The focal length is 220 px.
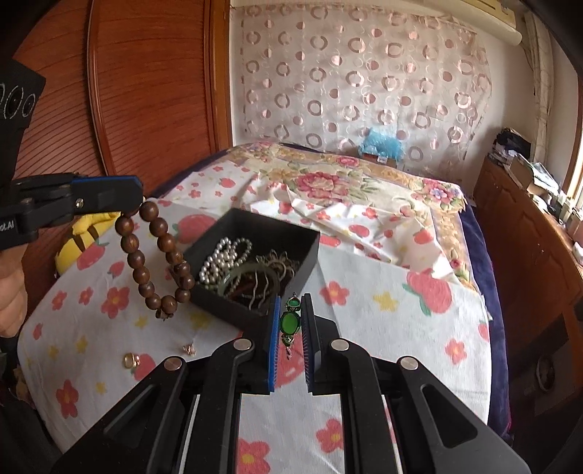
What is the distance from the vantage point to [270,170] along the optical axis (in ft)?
3.760

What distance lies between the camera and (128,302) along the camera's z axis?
9.43 inches

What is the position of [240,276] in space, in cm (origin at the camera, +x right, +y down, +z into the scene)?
(-6.0, 3.6, 26.1)

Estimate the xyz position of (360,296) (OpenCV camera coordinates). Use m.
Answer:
(0.086, 0.062, 0.261)

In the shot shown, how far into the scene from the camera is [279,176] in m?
1.097

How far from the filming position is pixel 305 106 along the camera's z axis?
173.0 cm

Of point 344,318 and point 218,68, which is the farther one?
point 218,68

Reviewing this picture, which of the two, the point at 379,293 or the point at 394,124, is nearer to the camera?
the point at 379,293

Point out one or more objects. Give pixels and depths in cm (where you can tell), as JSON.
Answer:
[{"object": "jewelry box", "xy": [251, 270], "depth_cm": 26.3}, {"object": "wooden bead bracelet", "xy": [155, 261]}, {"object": "green-stone chain", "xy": [290, 321]}]

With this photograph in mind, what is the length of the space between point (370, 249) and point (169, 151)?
1034 millimetres

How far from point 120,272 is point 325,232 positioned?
629 mm

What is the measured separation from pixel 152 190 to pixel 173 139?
28.6 centimetres

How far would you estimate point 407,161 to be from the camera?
1.683m

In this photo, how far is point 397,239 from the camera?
0.712 m

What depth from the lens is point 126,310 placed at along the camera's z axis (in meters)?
0.230

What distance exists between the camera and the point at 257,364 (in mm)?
72

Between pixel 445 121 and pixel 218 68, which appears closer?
pixel 445 121

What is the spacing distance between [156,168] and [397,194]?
47.24 inches
